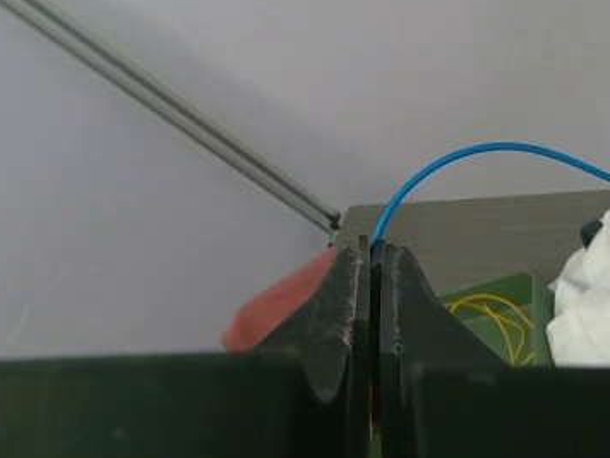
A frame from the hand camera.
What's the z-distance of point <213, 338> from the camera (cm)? approx. 92.2 centimeters
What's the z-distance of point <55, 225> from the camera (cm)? approx. 80.7 centimeters
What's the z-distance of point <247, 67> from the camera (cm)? approx. 72.5 centimeters
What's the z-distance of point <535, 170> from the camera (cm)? approx. 67.1 centimeters
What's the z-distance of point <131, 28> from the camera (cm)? approx. 75.3 centimeters
